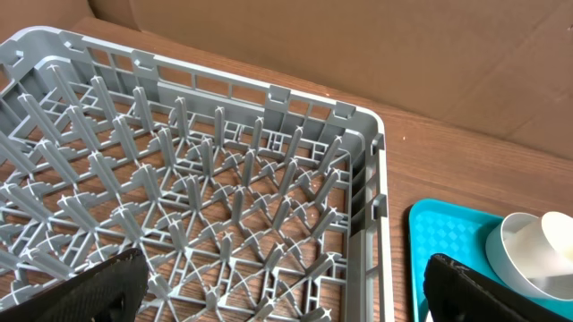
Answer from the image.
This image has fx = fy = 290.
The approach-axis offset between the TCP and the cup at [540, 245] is 213 millimeters.
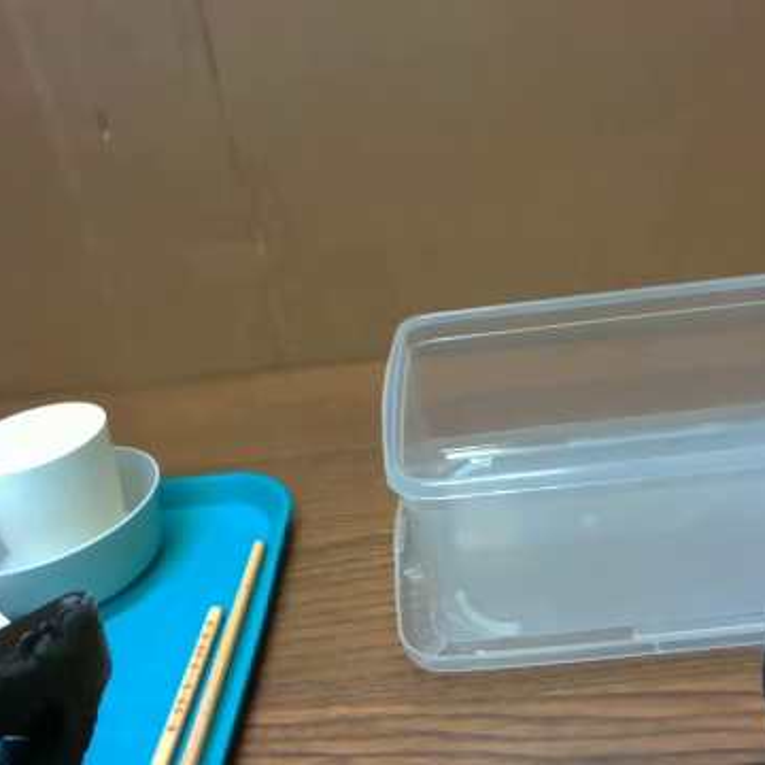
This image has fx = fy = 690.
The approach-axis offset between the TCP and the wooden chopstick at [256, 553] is 242 millimeters.
